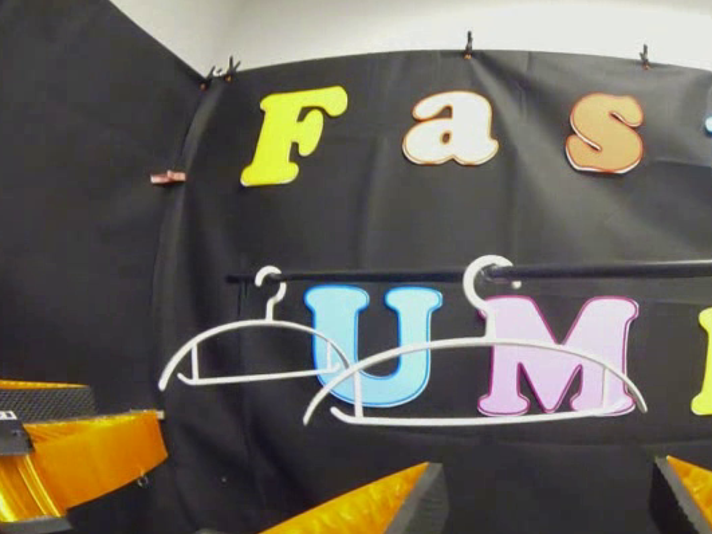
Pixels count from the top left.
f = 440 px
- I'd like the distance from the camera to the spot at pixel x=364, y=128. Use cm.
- It's roughly 103.1 cm from the lens.
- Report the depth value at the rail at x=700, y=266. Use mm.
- Estimated at 263 mm.
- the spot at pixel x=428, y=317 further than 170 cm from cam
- Nope.
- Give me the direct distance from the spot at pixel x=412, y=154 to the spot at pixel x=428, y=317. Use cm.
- My estimate is 42.5 cm.
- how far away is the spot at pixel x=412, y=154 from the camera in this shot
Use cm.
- 97.7 cm.
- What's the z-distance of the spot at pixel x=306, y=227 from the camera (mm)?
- 1022 mm from the camera.
